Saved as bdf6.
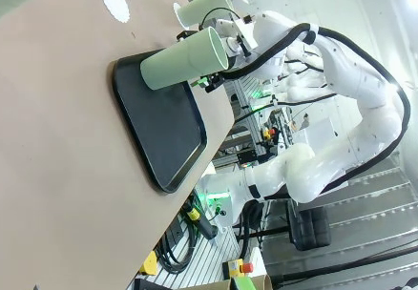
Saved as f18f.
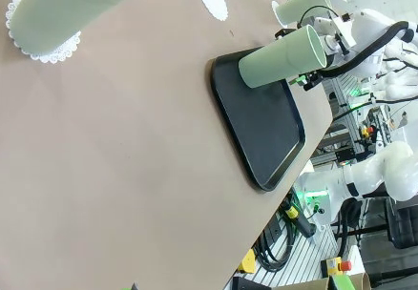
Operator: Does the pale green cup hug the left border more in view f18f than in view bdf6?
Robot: No.
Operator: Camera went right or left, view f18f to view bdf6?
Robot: Right.
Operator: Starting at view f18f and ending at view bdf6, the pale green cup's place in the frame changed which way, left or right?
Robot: Left.
